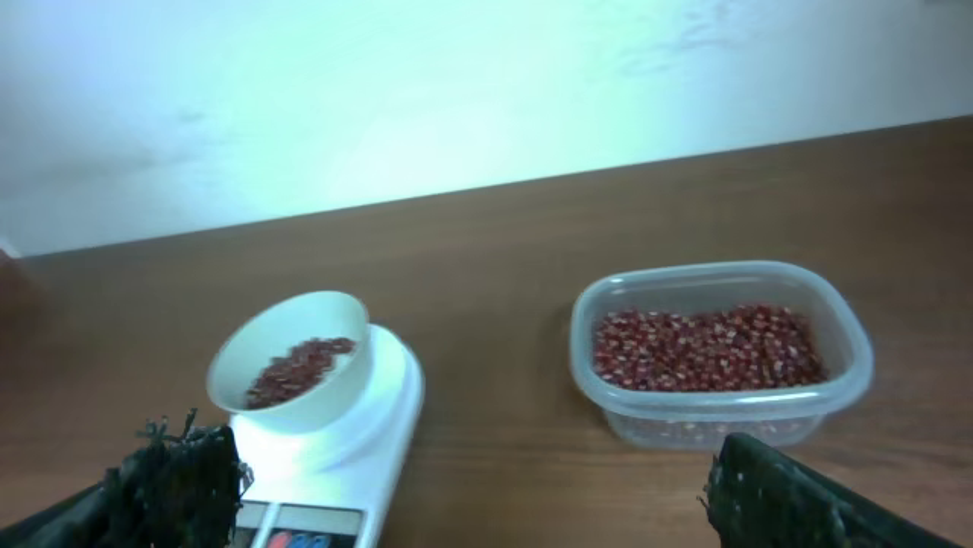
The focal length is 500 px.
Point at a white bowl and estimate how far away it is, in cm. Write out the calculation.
Location: (326, 314)
Edge pixels: (212, 362), (370, 362)
Size in pixels = 370 - 212 = 158 px
True size ~ 12.1 cm
Distance from the camera = focal length * true size / size in pixels = 500 * 12.1 / 158 = 38.3 cm
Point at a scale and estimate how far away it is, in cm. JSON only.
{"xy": [326, 471], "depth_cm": 34.1}
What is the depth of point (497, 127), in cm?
62.9
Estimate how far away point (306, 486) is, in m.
0.336
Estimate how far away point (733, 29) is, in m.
0.526
